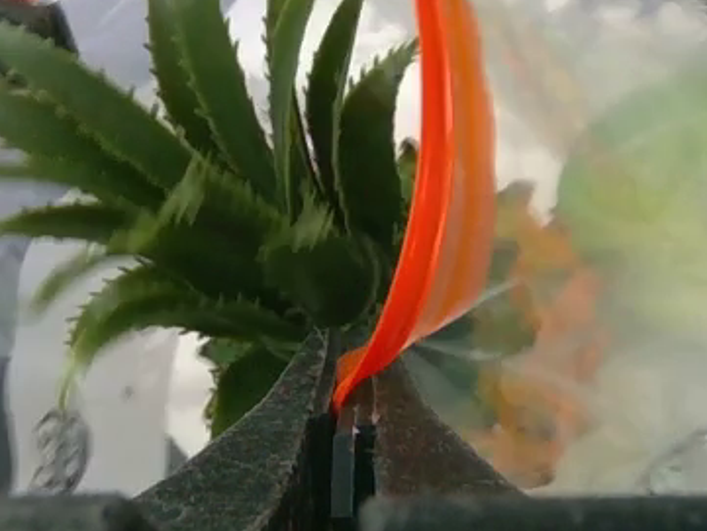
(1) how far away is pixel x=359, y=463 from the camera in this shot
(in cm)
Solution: roughly 9.1 cm
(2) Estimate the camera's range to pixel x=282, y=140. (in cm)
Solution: roughly 15.3 cm
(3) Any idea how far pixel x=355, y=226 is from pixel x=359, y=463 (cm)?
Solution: roughly 7.5 cm
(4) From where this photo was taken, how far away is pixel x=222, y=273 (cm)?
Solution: roughly 16.3 cm
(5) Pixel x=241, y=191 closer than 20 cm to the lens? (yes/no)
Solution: yes
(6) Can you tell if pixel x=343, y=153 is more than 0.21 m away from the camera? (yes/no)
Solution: no
